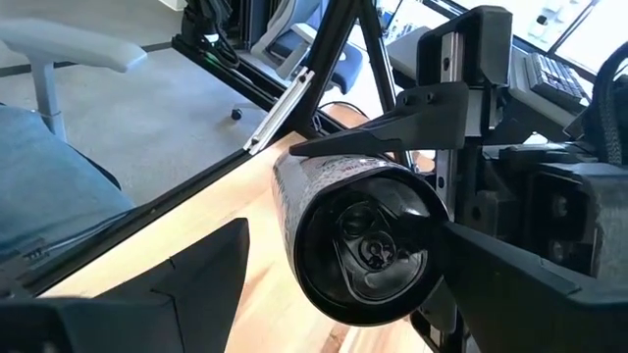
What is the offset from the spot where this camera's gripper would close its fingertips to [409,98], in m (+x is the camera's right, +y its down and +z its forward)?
(0.032, -0.056, 0.043)

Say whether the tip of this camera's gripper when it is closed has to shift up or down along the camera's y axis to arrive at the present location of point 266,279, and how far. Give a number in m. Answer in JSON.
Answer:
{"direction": "down", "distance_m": 0.088}

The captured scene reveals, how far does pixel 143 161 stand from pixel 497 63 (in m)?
1.497

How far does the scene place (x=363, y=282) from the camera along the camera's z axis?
0.104m

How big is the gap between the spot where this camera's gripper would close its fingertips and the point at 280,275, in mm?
253

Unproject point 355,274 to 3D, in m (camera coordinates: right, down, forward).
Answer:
(0.012, 0.032, 0.104)

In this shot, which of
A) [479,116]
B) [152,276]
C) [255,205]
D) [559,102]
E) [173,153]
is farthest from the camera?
[173,153]

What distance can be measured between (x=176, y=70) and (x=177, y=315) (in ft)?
7.348

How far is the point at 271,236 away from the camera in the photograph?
0.372 meters

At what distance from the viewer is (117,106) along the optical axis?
5.152 feet

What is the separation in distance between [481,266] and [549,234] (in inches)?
2.70

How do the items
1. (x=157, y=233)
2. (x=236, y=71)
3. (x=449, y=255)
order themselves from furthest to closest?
1. (x=236, y=71)
2. (x=157, y=233)
3. (x=449, y=255)

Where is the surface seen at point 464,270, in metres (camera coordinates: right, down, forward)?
(0.040, 0.026, 0.088)

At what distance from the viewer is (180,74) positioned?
1.992 m

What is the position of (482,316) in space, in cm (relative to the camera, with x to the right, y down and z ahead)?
(4.2, 3.6, 8.1)

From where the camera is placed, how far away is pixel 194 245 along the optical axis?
82 millimetres

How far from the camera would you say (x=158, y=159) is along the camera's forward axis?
4.637 feet

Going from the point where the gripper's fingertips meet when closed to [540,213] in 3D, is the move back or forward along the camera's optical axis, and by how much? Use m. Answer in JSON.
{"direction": "forward", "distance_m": 0.022}

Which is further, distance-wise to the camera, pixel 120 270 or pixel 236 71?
pixel 236 71

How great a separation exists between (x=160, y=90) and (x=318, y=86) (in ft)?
5.378

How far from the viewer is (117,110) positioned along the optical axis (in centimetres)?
155.3

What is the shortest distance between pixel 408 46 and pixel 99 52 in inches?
32.38

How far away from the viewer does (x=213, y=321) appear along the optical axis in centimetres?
7.6

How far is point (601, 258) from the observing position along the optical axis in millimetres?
103

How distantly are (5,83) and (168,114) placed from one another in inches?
25.43

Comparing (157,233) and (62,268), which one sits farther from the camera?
(157,233)

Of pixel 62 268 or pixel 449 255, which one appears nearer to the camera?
pixel 449 255
